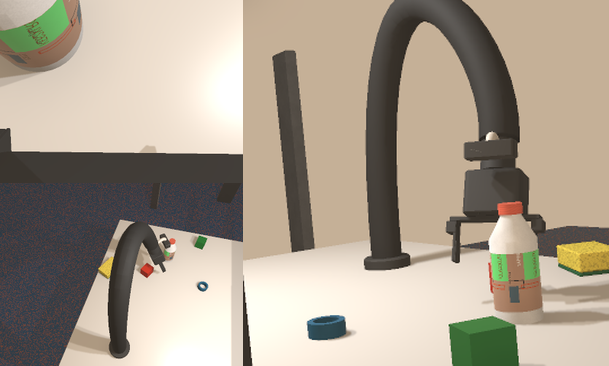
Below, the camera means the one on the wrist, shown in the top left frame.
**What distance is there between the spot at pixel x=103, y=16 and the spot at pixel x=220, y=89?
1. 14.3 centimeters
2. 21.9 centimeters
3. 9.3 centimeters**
3

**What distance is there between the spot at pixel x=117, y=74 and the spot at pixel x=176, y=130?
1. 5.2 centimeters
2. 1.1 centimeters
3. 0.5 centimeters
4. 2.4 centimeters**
1

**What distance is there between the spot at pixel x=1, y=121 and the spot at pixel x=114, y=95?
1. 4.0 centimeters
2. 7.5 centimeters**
2

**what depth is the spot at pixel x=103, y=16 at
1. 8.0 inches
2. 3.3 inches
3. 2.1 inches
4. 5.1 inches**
1

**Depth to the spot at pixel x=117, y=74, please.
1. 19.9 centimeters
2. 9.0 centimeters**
1

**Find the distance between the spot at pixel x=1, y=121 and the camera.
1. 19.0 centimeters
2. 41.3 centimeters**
1

